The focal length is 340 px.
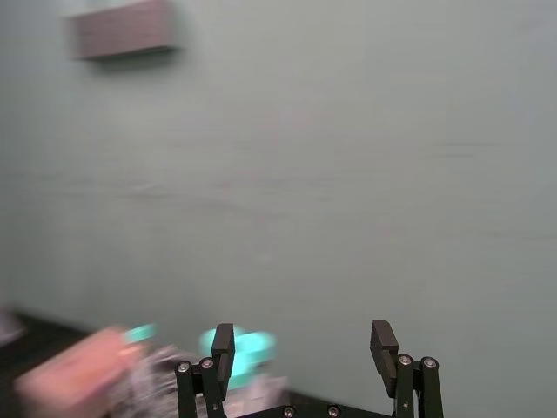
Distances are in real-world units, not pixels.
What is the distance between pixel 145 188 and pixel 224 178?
0.241 m

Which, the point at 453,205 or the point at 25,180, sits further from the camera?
the point at 25,180

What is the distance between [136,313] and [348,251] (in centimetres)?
66.5

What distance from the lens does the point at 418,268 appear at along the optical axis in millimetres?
616

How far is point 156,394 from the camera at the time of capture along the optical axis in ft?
1.287

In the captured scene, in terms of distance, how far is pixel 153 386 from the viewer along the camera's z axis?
420 millimetres

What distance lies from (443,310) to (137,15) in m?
0.846

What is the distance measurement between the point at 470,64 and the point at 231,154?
45.9 centimetres

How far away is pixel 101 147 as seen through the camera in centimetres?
89.2

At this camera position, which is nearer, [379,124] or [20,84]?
[379,124]

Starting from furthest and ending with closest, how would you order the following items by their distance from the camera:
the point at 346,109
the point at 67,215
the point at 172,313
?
the point at 67,215, the point at 172,313, the point at 346,109

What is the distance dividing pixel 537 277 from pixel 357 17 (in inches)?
20.24

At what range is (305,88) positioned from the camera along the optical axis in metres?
0.633

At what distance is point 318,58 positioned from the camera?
612mm

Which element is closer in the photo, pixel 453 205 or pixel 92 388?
pixel 92 388

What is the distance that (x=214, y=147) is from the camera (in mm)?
744

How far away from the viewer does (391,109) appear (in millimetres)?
579

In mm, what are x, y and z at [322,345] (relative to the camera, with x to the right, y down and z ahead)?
(97, 293, 736)

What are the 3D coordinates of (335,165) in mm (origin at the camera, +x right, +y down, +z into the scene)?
(108, -81, 640)

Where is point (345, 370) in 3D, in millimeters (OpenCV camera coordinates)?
(145, 343, 725)

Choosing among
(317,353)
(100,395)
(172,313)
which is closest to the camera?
(100,395)

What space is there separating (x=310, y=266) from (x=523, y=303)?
0.370 meters

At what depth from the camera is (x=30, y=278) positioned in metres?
1.180
